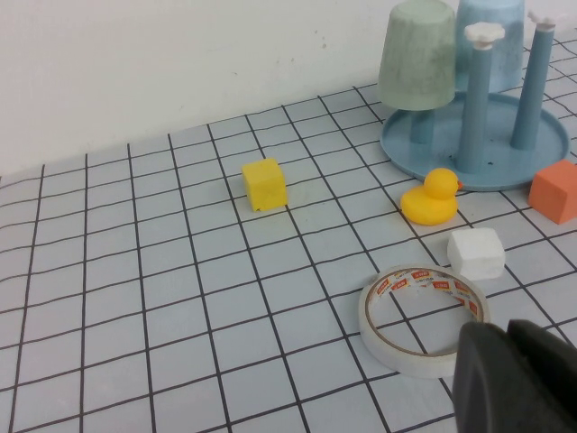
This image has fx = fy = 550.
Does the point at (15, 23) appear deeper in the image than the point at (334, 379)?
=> yep
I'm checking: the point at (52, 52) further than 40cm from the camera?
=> yep
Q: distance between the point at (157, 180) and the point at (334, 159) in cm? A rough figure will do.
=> ~19cm
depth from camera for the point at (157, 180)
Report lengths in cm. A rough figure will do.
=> ~60cm
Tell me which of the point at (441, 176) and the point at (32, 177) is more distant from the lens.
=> the point at (32, 177)
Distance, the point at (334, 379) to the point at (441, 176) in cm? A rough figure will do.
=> ~21cm
